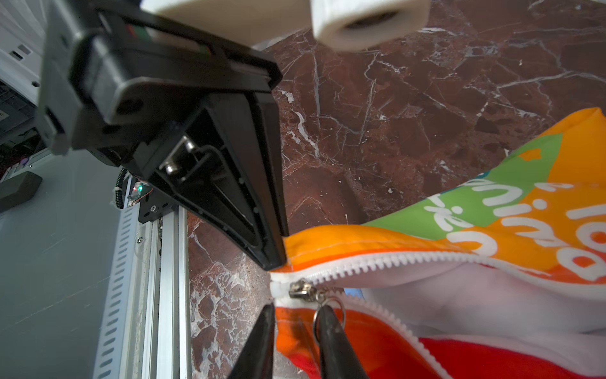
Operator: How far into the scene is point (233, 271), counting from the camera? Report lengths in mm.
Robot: 275mm
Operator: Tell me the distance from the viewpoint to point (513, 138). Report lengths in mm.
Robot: 273mm
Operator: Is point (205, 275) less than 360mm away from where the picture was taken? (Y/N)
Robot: Y
